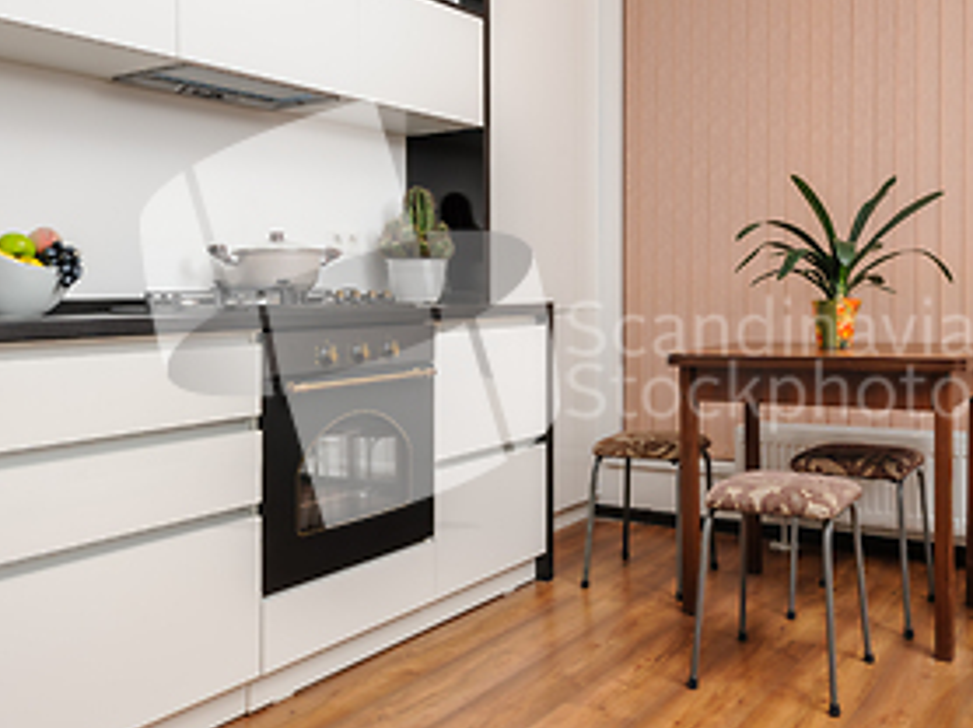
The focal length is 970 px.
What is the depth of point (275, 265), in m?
2.83
